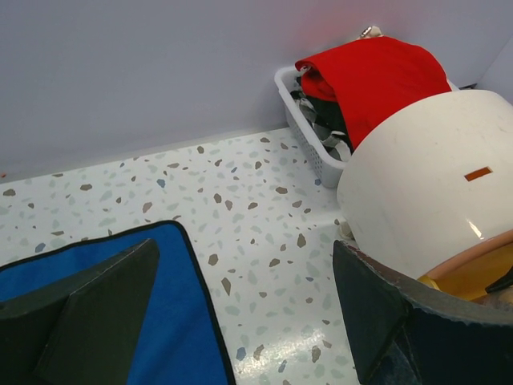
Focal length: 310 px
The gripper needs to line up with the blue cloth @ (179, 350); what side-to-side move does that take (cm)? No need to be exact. 9 centimeters left
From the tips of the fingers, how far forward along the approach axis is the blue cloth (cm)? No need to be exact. Roughly 3 centimeters
